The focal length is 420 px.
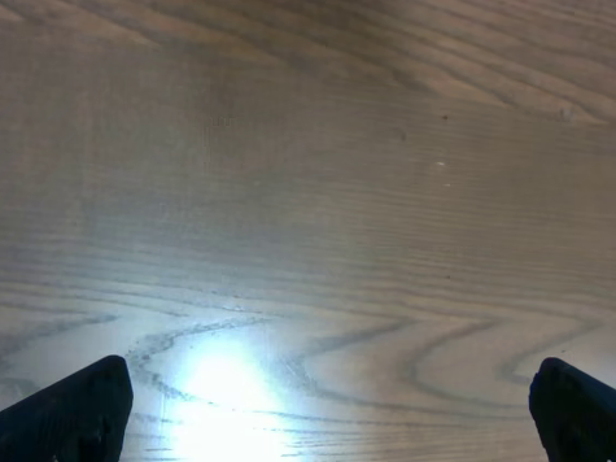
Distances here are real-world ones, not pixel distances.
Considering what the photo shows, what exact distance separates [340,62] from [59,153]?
0.649ft

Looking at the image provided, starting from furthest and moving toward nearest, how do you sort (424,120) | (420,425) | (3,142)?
1. (420,425)
2. (424,120)
3. (3,142)

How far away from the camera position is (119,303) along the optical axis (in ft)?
0.96

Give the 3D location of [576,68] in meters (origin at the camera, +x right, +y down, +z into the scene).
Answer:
(0.229, -0.139, 0.345)

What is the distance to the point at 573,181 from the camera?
35.6 cm

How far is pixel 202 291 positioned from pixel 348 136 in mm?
153

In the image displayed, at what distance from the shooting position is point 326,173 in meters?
0.31

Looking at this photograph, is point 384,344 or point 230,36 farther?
point 384,344

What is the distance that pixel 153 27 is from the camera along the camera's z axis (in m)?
0.28

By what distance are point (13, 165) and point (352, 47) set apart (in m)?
0.24

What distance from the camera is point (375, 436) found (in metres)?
0.34

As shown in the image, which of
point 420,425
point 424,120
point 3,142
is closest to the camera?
point 3,142

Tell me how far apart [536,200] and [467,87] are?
0.11 meters

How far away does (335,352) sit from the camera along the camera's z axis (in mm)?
328

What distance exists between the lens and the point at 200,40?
284mm

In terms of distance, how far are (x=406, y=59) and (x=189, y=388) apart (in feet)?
0.96

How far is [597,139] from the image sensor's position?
0.36 metres

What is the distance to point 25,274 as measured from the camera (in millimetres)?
278

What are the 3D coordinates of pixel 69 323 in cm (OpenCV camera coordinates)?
(-15.9, 6.2, 28.7)

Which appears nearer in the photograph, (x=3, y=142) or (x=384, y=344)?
(x=3, y=142)

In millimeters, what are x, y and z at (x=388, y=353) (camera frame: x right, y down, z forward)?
(65, 99, 337)

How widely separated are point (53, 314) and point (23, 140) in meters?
0.11

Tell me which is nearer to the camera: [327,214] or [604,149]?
[327,214]
